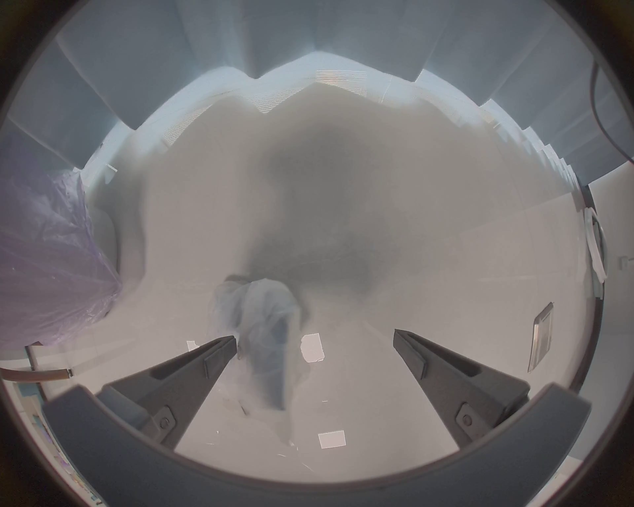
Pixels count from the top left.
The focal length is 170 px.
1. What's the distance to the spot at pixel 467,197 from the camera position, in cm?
Roughly 17.9 cm.
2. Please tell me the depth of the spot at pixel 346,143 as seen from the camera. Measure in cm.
It's 18.7 cm away.
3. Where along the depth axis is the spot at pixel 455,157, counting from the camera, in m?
Roughly 0.188 m.
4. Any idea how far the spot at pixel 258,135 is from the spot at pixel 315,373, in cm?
Estimated: 28.6 cm.
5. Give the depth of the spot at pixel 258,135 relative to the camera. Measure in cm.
About 18.8 cm.
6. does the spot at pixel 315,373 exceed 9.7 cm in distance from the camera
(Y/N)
Y
